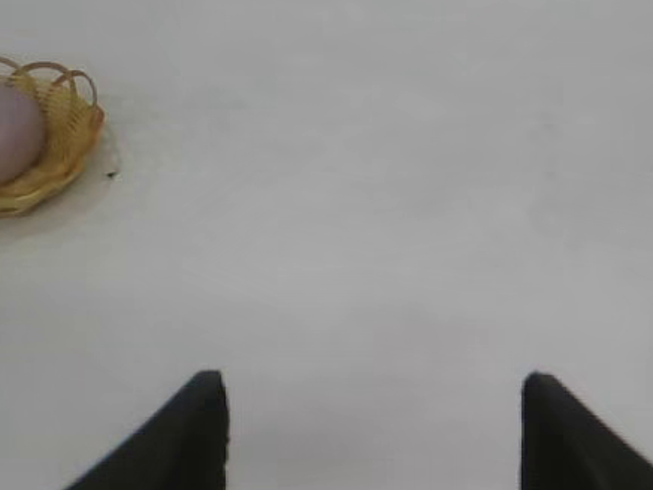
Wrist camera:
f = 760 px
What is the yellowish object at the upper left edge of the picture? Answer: It is a small basket with a rounded, dull pinkish-purple object in it.
Let me know whether the point at (502, 166) is farther from the camera than 200 millimeters. Yes or no? Answer: yes
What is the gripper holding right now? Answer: Nothing, it is empty
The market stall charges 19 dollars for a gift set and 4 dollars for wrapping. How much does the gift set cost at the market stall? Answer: 19 dollars
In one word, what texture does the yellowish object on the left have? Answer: Woven
